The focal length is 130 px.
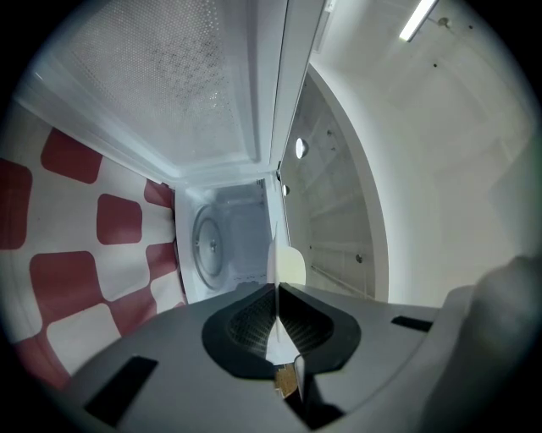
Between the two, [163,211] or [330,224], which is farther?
[330,224]

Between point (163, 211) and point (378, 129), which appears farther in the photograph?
point (378, 129)

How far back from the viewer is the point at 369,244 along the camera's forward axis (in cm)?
238.6

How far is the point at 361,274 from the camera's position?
8.592 ft

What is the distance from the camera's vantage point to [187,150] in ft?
0.502

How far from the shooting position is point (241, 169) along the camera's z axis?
9.04 inches

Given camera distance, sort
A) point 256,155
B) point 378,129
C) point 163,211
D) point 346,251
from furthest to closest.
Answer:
1. point 346,251
2. point 378,129
3. point 163,211
4. point 256,155

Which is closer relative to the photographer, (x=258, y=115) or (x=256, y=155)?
(x=258, y=115)

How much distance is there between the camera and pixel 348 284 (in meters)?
3.127

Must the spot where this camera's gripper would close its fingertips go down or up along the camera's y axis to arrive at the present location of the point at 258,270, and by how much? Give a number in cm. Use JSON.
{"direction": "down", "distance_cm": 15.0}

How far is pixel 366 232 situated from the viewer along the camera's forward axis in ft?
8.170

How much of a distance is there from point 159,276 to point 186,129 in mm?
256

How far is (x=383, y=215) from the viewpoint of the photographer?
1059mm

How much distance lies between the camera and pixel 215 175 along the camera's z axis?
0.234 meters

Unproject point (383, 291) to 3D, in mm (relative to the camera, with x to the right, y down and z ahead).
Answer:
(1205, 789, 1014)

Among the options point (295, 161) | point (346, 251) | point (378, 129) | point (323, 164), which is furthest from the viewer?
point (295, 161)

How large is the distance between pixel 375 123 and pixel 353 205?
1.976 m

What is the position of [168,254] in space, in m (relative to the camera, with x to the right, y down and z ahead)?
(-0.223, 0.077, 0.223)

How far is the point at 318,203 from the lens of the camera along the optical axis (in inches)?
187.38

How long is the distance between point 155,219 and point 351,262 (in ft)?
12.769

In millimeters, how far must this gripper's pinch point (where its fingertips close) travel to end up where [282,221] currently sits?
155

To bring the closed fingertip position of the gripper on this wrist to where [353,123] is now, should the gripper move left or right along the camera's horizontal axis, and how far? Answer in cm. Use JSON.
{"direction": "right", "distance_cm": 101.6}

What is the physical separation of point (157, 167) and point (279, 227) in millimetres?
247

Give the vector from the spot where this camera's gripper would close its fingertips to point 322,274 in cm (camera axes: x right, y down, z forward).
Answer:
(201.0, 219.3, 462.4)

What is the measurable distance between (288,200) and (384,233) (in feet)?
16.981

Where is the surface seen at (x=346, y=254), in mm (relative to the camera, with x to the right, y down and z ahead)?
(2107, 996, 3250)

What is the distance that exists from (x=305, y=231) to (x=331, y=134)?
164.88 inches
